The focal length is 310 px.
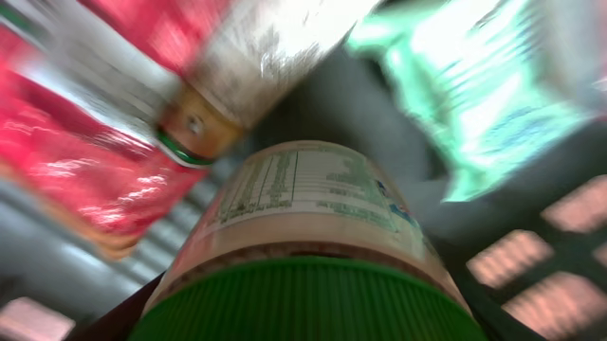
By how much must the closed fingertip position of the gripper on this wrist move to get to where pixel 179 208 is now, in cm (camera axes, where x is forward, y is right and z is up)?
(4.1, -5.4, 1.7)

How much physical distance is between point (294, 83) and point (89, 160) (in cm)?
6.4

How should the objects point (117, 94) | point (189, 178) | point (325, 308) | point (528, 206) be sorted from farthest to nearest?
point (528, 206), point (189, 178), point (117, 94), point (325, 308)

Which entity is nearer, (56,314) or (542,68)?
(542,68)

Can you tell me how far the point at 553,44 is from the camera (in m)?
0.080

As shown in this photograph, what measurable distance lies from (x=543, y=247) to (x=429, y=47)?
93mm

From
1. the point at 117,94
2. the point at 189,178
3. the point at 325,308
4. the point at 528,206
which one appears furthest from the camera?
the point at 528,206

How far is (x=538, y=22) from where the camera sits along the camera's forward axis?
7.9cm

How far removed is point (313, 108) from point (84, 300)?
0.466 ft

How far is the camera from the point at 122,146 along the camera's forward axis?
8.7 cm

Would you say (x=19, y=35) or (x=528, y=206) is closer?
(x=19, y=35)

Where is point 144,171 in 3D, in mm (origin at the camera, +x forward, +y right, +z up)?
(94, -49, 0)

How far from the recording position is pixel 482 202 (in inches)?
5.31

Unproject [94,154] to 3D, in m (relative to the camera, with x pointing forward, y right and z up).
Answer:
(0.088, -0.061, 0.005)

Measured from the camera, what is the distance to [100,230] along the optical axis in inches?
4.05

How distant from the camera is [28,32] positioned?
7.6 cm

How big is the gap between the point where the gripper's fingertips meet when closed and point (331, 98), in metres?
0.066

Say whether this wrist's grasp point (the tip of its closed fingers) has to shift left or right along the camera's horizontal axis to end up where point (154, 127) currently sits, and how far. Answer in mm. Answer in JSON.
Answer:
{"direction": "left", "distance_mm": 41}

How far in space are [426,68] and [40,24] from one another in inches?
3.96

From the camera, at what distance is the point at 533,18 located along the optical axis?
80 millimetres

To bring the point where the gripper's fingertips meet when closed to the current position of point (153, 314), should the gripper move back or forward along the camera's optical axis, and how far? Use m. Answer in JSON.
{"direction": "back", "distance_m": 0.039}

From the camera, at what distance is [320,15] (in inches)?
3.23

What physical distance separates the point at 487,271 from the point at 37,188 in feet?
0.551

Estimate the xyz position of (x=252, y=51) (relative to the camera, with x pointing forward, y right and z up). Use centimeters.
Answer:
(8.3, -1.4, 3.2)

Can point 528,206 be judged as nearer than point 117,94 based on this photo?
No

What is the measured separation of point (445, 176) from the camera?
0.432 ft
